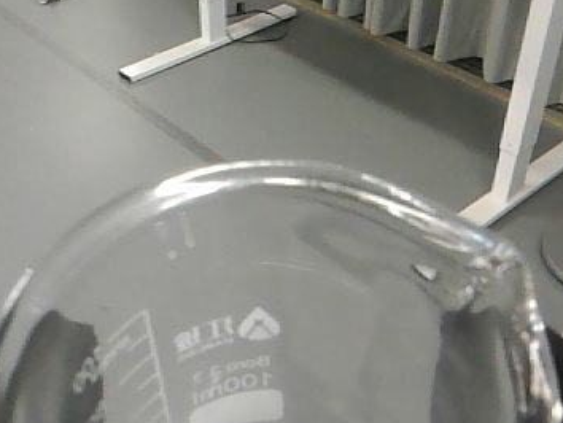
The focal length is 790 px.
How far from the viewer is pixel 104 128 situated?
2.019 m

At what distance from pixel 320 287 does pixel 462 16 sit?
7.148 ft

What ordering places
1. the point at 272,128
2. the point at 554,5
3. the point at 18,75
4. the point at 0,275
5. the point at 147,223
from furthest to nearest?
the point at 18,75 > the point at 272,128 > the point at 0,275 > the point at 554,5 > the point at 147,223

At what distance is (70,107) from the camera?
209.7 centimetres

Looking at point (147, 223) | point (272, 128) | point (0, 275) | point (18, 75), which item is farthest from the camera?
point (18, 75)

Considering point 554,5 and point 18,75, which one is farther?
point 18,75

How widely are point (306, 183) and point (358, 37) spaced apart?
2399 mm

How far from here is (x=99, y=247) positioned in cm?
10.5

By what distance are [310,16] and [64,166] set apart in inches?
41.00

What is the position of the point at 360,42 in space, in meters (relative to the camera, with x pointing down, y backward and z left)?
(-0.524, -2.409, -0.243)

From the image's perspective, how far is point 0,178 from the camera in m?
1.846

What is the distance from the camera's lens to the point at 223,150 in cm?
194.7

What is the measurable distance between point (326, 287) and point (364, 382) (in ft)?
0.050

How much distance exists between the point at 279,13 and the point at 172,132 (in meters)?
0.719

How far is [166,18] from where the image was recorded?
2.519m

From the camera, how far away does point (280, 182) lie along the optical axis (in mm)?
111

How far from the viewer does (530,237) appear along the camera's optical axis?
1724 mm

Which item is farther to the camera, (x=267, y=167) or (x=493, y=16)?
(x=493, y=16)

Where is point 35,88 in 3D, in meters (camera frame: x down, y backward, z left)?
(-0.343, -2.166, 0.682)

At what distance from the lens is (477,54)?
2246mm

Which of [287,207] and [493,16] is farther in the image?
[493,16]

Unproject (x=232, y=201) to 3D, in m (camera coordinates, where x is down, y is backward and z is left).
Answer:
(-0.001, -0.110, 0.007)
